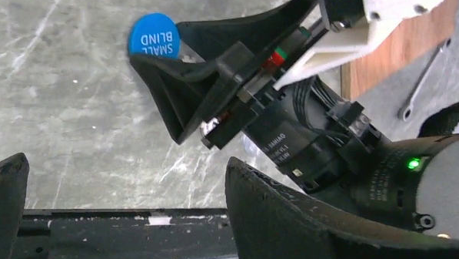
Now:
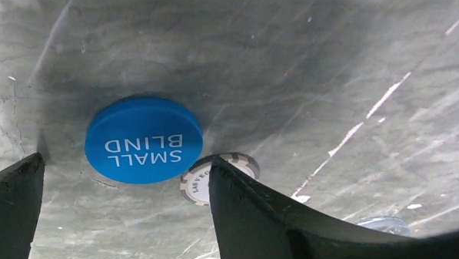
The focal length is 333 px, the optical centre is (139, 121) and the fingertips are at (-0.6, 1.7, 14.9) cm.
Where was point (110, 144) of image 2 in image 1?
[143, 38]
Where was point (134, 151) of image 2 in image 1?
[153, 44]
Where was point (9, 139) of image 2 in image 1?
[83, 37]
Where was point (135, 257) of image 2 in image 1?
[137, 165]
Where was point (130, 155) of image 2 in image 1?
[151, 47]
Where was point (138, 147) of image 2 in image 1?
[155, 41]
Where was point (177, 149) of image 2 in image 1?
[170, 43]
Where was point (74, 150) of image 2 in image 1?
[115, 48]
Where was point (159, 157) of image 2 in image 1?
[163, 49]
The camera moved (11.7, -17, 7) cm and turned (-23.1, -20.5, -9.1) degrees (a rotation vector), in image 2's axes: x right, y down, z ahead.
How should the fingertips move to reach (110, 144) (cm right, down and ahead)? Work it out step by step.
Same point in image 1: (143, 38)
Lens distortion: small
With the camera's turn undone = (143, 38) rotated by (23.1, 20.5, 9.1) degrees = (317, -135)
Disparity in y = -135 − 144 = -279 px
Pixels from centre = -135 − 121 = -256 px
Depth = (focal length × move down − pixels from centre × move ahead) ÷ disparity = (333 × (-17) − (-256) × 7) ÷ (-279) = (-5661 − (-1792)) ÷ (-279) = -3869 ÷ (-279) = 13.9 cm
Right of the camera = (x − centre x) × depth ÷ focal length = (110 − 139) × 13.9 ÷ 333 = -1.2 cm
Down from the camera = (y − centre y) × depth ÷ focal length = (144 − 121) × 13.9 ÷ 333 = 1.0 cm
Offset = (right, down, depth) − fingertips = (-1.2, 1.0, 13.9) − (-0.6, 1.7, 14.9) = (-0.6, -0.7, -1.0) cm
Would closing now pinch that exact spot? maybe
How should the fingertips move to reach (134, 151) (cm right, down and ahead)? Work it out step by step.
Same point in image 1: (153, 44)
Lens distortion: small
With the camera's turn undone = (153, 44) rotated by (23.1, 20.5, 9.1) degrees = (329, -125)
Disparity in y = -125 − 151 = -276 px
Pixels from centre = -125 − 121 = -246 px
Depth = (focal length × move down − pixels from centre × move ahead) ÷ disparity = (333 × (-17) − (-246) × 7) ÷ (-276) = (-5661 − (-1722)) ÷ (-276) = -3939 ÷ (-276) = 14.3 cm
Right of the camera = (x − centre x) × depth ÷ focal length = (134 − 139) × 14.3 ÷ 333 = -0.2 cm
Down from the camera = (y − centre y) × depth ÷ focal length = (151 − 121) × 14.3 ÷ 333 = 1.3 cm
Offset = (right, down, depth) − fingertips = (-0.2, 1.3, 14.3) − (-0.6, 1.7, 14.9) = (0.4, -0.4, -0.6) cm
Would closing now pinch that exact spot? yes
